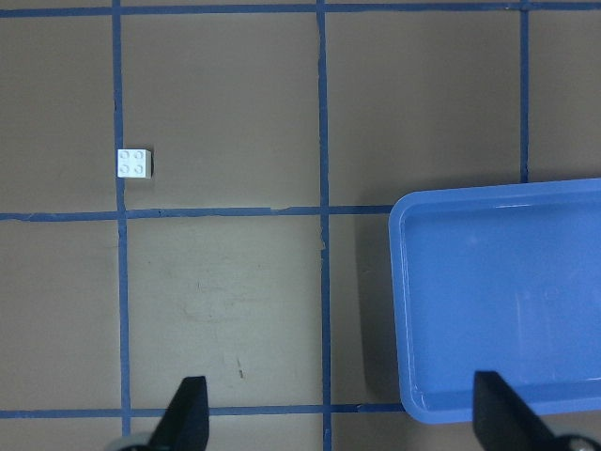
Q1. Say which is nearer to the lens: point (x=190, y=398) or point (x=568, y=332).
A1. point (x=190, y=398)

